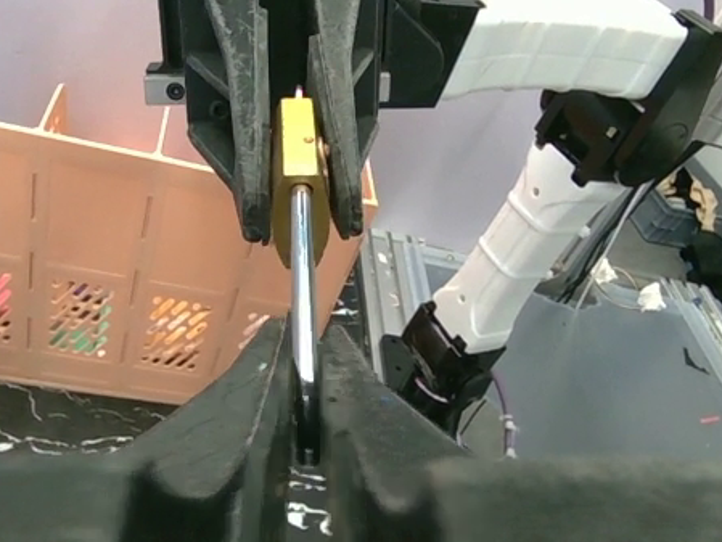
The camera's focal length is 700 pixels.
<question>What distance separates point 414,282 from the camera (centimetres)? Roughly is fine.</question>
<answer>91</answer>
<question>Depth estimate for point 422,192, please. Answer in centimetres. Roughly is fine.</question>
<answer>92</answer>
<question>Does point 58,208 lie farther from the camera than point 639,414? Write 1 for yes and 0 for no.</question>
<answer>0</answer>
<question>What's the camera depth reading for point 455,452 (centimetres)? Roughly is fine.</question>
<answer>8</answer>
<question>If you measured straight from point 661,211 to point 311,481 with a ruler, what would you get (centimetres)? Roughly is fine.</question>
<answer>241</answer>
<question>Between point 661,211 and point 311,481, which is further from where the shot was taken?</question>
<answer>point 661,211</answer>
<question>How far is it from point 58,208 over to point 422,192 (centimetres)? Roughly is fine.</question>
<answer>53</answer>
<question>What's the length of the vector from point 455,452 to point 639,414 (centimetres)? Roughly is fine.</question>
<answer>86</answer>
